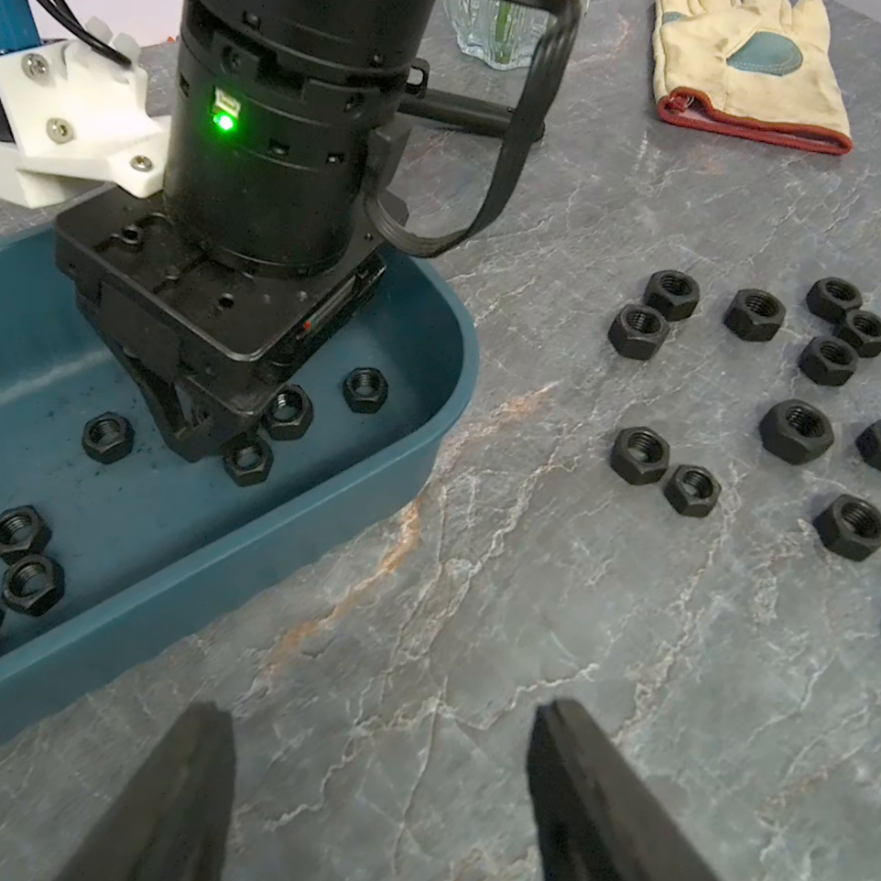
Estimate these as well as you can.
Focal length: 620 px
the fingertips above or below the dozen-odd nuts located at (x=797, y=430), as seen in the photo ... below
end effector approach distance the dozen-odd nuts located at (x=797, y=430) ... 17.7 centimetres
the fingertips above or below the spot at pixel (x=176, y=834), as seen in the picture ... above
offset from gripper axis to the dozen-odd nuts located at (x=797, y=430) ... 19.2 centimetres to the right and 5.6 centimetres down
